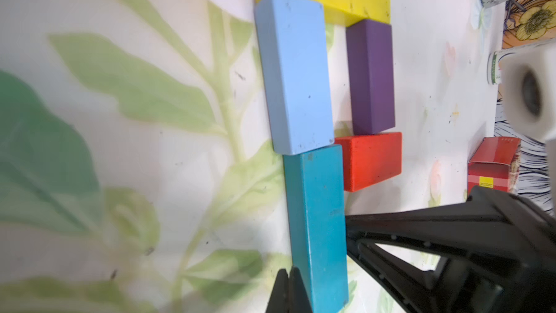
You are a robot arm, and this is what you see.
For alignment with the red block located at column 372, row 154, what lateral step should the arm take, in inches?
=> 2.0 in to the right
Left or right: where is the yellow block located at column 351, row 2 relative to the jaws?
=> right
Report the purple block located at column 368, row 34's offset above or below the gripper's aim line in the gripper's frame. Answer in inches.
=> 3.8 in up
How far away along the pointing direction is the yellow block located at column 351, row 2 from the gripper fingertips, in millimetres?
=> 69 mm
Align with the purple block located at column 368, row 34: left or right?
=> right
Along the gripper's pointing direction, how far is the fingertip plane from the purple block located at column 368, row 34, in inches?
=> 2.9 in
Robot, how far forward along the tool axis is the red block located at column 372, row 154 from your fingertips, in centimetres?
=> 5.5 cm
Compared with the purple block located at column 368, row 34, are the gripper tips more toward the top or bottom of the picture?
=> bottom
